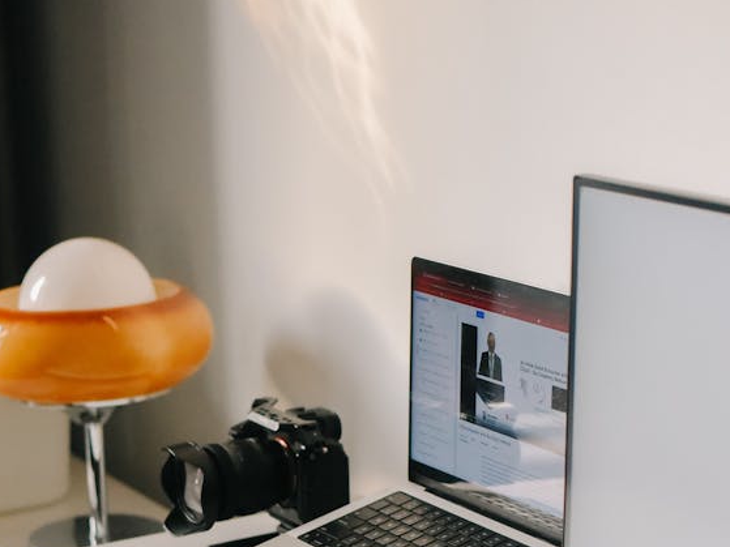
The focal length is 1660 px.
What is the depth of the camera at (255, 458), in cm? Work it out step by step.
Opposite edges: (161, 466), (349, 466)
Physical size ≈ 18.5 cm
Size in the image = 349 - 161 = 188 px
Distance from the camera = focal length × physical size / size in the image = 1660 × 18.5 / 188 = 163.4 cm
